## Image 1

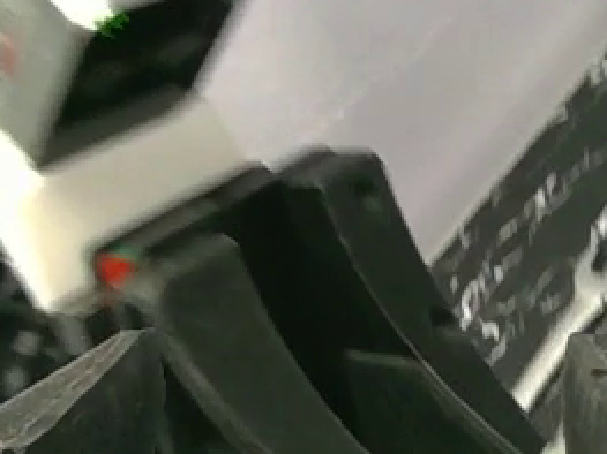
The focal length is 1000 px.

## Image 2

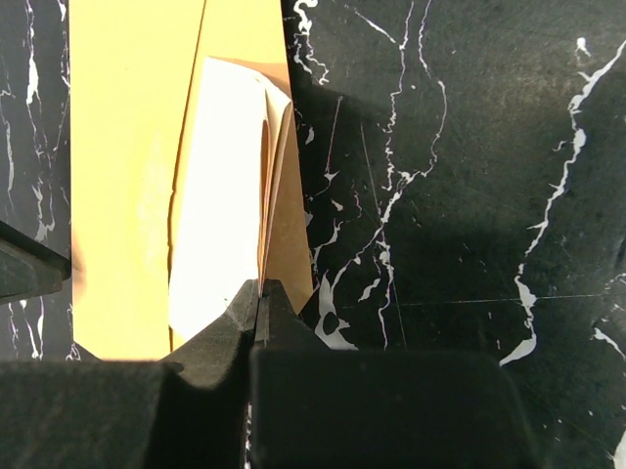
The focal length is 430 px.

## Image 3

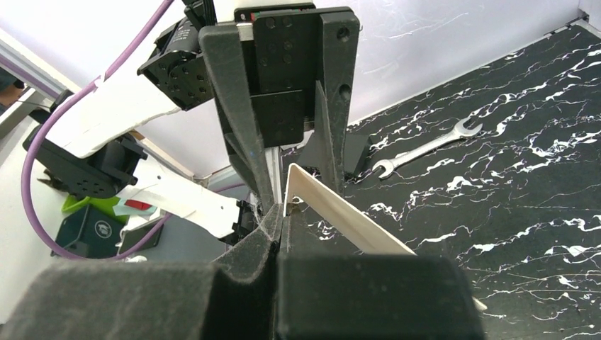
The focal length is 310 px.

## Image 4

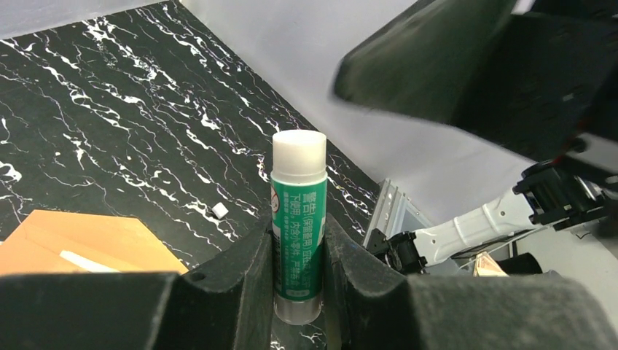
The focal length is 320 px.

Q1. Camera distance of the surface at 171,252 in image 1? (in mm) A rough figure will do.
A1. Approximately 186mm.

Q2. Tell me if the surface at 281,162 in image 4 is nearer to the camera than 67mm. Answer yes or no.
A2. No

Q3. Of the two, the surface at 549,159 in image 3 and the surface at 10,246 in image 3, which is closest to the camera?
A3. That would be the surface at 549,159 in image 3.

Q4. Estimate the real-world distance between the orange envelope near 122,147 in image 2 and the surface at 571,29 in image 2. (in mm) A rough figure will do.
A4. It comes to 186mm.

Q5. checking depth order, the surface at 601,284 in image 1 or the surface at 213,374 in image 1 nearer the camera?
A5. Going with the surface at 213,374 in image 1.

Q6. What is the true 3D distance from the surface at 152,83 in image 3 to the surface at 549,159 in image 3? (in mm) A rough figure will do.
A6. About 598mm, straight-line.

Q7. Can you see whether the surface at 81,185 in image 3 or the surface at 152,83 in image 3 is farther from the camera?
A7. That would be the surface at 81,185 in image 3.

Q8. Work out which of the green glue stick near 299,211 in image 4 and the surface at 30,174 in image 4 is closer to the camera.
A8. Pretty sure it's the green glue stick near 299,211 in image 4.

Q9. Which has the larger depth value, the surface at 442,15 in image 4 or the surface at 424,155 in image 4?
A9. The surface at 424,155 in image 4, it's more distant.

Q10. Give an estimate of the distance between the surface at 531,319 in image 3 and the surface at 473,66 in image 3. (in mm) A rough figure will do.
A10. Around 527mm.

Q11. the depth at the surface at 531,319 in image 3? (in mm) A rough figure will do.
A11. 406mm from the camera.

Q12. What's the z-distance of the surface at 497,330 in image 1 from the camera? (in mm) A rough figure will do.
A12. That's 725mm.

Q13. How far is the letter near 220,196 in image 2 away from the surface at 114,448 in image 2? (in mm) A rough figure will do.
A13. Around 145mm, point to point.

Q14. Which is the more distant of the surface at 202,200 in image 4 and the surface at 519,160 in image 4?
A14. It would be the surface at 519,160 in image 4.

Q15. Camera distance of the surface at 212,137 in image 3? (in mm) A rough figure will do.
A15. 826mm from the camera.

